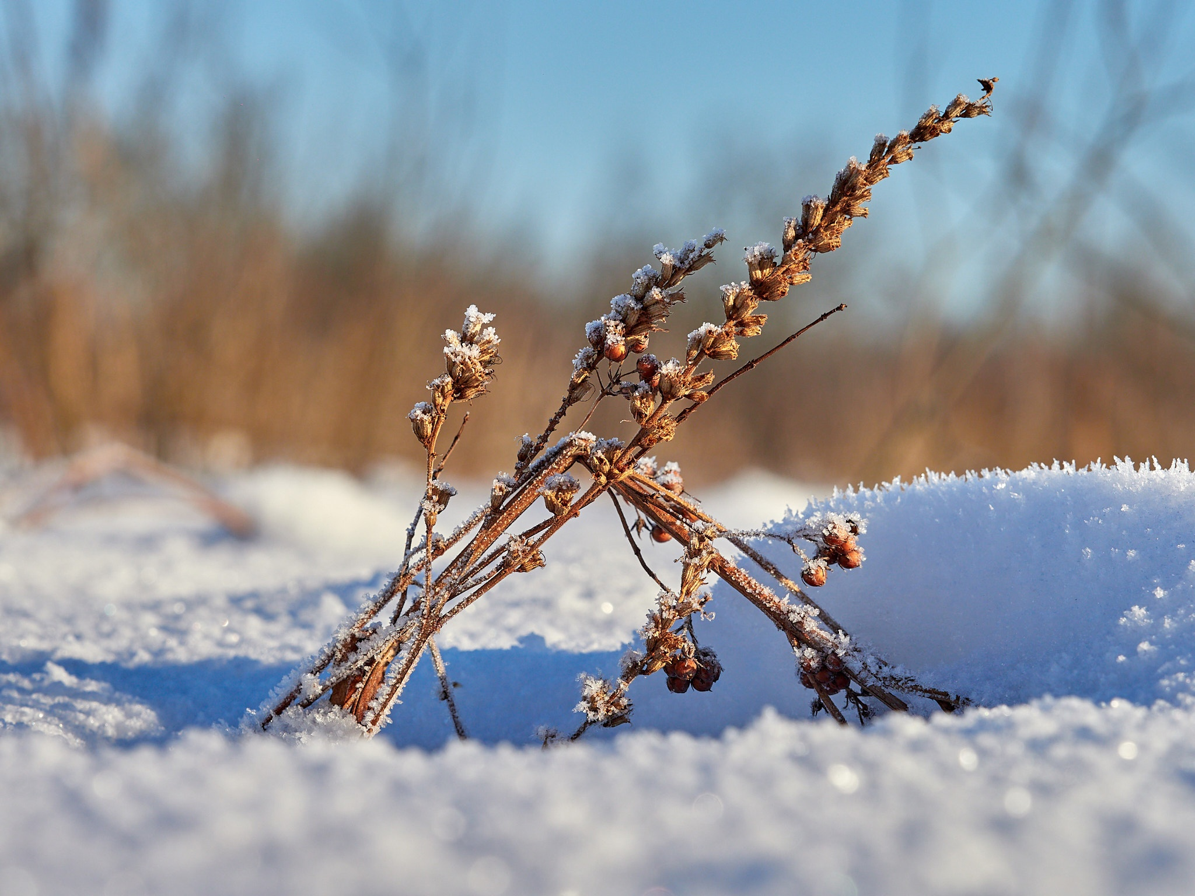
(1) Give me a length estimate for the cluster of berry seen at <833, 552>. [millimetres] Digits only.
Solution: 14
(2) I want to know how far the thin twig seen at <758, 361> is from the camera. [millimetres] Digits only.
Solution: 194
